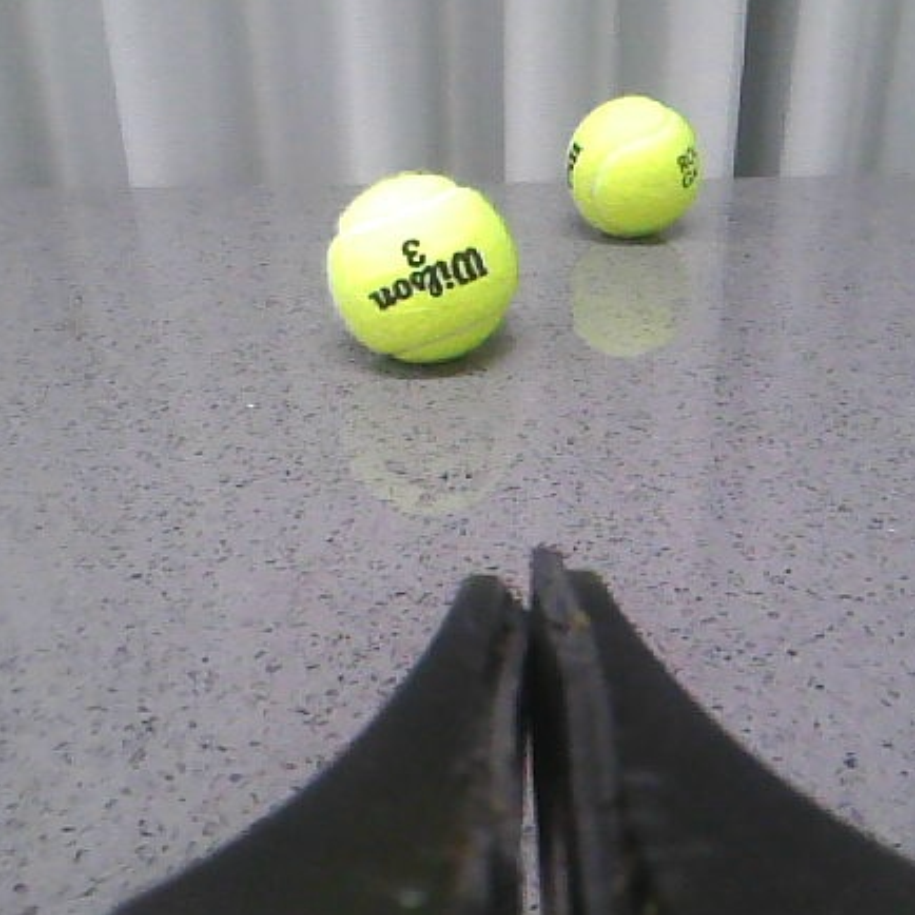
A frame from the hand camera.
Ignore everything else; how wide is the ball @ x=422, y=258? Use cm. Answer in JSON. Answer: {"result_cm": 6.5}
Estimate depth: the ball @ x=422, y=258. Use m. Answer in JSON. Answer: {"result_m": 0.347}
